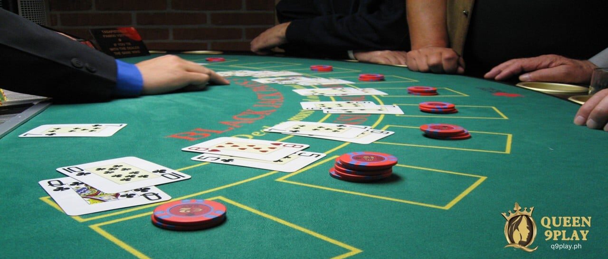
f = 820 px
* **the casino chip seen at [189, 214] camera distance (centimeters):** 45.2
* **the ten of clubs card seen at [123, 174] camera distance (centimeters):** 52.6
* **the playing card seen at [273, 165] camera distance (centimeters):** 54.9
